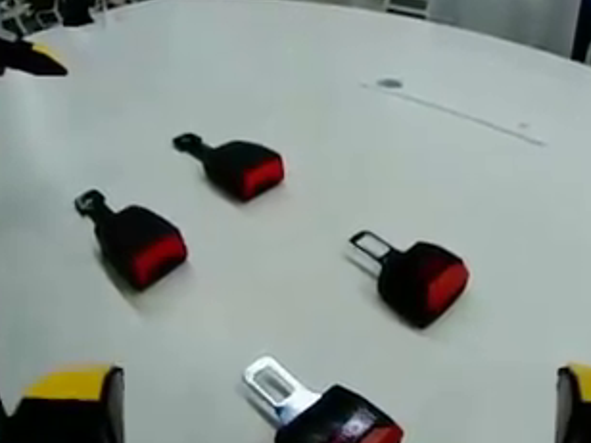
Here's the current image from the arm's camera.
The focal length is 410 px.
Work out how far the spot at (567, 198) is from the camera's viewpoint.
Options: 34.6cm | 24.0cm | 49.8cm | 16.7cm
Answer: 34.6cm
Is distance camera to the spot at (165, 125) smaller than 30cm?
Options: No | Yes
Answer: No
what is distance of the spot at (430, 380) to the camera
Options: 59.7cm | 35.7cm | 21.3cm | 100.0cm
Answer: 21.3cm
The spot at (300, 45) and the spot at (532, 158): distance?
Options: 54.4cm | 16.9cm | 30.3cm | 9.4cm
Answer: 54.4cm
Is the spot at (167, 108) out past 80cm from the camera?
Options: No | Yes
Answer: No
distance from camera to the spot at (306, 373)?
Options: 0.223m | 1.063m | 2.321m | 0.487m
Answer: 0.223m
